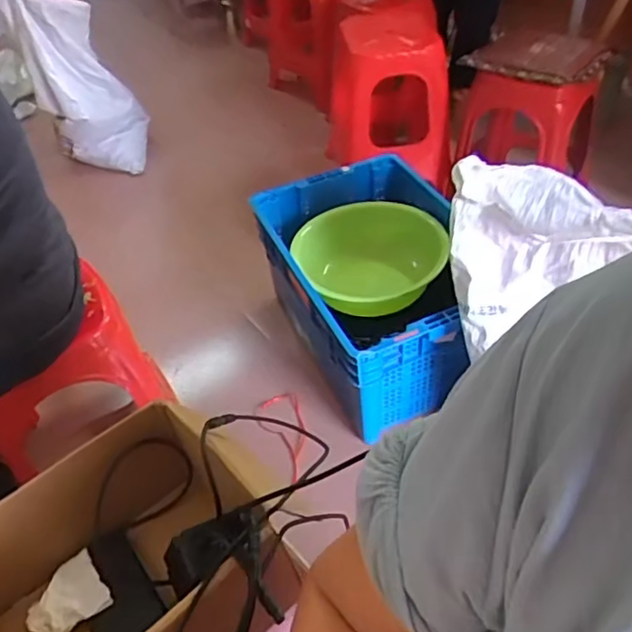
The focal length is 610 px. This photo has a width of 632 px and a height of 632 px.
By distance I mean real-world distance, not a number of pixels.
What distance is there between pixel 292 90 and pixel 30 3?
1.12 metres

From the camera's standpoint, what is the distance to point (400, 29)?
1760 mm

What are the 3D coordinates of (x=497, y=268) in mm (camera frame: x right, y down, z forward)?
(300, -79, 1008)

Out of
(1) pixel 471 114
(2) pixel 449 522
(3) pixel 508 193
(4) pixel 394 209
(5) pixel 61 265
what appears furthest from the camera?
(1) pixel 471 114

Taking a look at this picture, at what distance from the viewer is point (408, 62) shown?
1.69 metres

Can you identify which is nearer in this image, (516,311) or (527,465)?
(527,465)

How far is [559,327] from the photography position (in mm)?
235

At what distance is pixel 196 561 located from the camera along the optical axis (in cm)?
60.1

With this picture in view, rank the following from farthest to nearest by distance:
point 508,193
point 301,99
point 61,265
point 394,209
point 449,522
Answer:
point 301,99 > point 394,209 > point 508,193 > point 61,265 > point 449,522

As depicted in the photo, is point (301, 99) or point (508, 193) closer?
point (508, 193)

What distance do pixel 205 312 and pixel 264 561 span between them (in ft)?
5.58

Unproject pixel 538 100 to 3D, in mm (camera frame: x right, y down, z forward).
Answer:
(547, -529, 1501)

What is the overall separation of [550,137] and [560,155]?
85mm

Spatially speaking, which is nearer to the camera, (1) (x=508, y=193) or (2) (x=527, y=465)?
(2) (x=527, y=465)

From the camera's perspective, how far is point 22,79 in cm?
248.3

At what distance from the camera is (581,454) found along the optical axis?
211mm

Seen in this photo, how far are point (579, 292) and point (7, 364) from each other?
849 millimetres

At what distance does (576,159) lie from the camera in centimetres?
168.7

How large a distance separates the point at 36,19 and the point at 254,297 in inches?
43.69

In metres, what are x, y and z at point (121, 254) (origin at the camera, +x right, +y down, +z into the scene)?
(-0.674, -0.212, 2.117)

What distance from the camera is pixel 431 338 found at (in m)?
1.12

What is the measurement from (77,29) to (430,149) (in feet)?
3.78

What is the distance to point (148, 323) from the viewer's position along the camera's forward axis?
2144 mm
